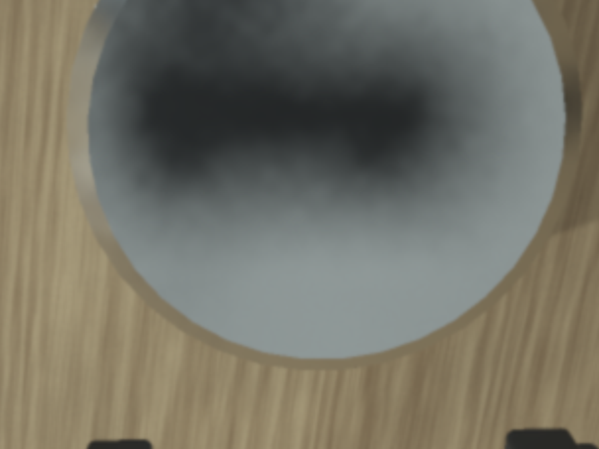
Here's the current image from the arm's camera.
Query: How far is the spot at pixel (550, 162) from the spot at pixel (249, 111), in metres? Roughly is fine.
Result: About 0.05 metres
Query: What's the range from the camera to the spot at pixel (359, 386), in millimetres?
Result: About 216 millimetres
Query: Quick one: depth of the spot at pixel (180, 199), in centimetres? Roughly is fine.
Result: About 17 centimetres
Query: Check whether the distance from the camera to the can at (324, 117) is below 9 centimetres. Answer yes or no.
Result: No
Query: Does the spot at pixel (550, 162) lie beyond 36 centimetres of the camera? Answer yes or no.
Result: No
